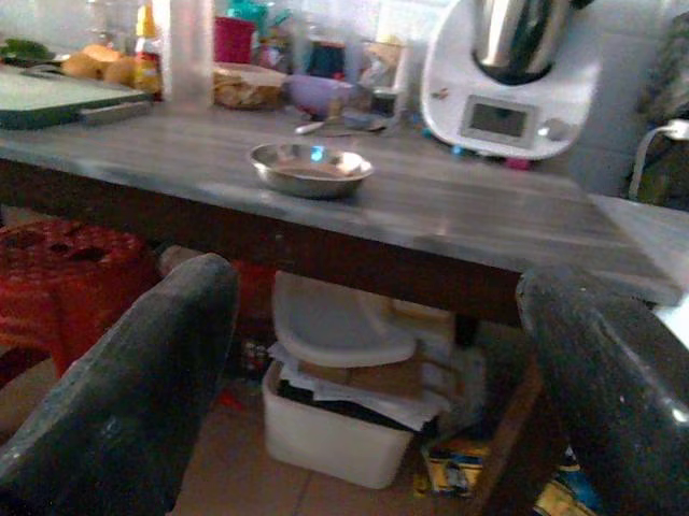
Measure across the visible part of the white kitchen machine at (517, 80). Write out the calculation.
Physical span: about 27.8 cm
Edges: (422, 80), (598, 80)
Apparent span = 598 - 422 = 176 px
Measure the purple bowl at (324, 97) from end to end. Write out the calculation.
Physical span: about 11.2 cm
Edges: (289, 91), (346, 101)
Apparent span = sqrt((346 - 289)^2 + (101 - 91)^2) = 58 px
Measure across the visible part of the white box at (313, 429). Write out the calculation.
Physical span: about 29.0 cm
Edges: (264, 404), (395, 473)
Apparent span = sqrt((395 - 264)^2 + (473 - 404)^2) = 148 px
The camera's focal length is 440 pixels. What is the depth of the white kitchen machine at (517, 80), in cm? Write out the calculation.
Depth = focal length * physical span / apparent span = 440 * 27.8 / 176 = 69.5 cm
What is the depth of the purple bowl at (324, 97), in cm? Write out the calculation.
Depth = focal length * physical span / apparent span = 440 * 11.2 / 58 = 85.0 cm
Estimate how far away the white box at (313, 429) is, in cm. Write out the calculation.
Depth = focal length * physical span / apparent span = 440 * 29.0 / 148 = 86.2 cm
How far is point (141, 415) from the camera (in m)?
0.058
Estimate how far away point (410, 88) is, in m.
0.887
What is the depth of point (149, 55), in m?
0.728
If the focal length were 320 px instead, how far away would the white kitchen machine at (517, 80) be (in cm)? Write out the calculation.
Depth = focal length * physical span / apparent span = 320 * 27.8 / 176 = 50.5 cm
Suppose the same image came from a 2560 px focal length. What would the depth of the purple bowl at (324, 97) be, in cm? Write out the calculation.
Depth = focal length * physical span / apparent span = 2560 * 11.2 / 58 = 494.3 cm
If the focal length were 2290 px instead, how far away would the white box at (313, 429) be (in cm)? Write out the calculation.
Depth = focal length * physical span / apparent span = 2290 * 29.0 / 148 = 448.7 cm
